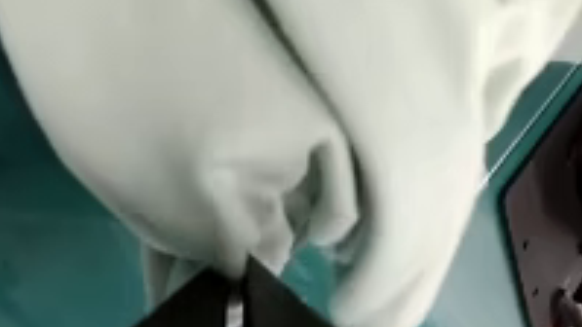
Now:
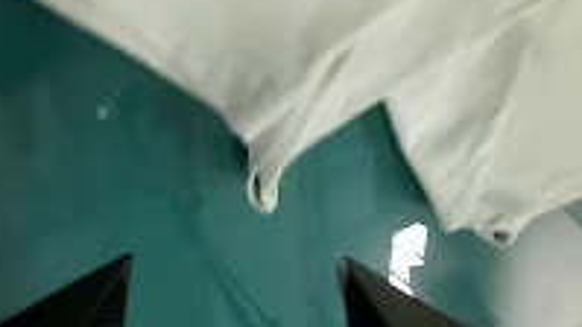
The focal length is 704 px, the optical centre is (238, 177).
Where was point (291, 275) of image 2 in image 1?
out of view
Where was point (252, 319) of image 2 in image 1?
out of view
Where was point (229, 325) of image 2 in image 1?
out of view
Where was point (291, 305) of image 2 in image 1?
out of view
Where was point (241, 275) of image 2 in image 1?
out of view
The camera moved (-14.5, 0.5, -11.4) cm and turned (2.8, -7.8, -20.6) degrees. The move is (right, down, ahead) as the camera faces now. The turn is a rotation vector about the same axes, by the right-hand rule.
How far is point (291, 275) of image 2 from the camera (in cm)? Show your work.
Match in image 1: out of view, so can't triangulate
Depth by eye: about 33.5 cm
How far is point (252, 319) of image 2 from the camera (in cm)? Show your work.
Match in image 1: out of view, so can't triangulate
Depth by eye: about 33.2 cm
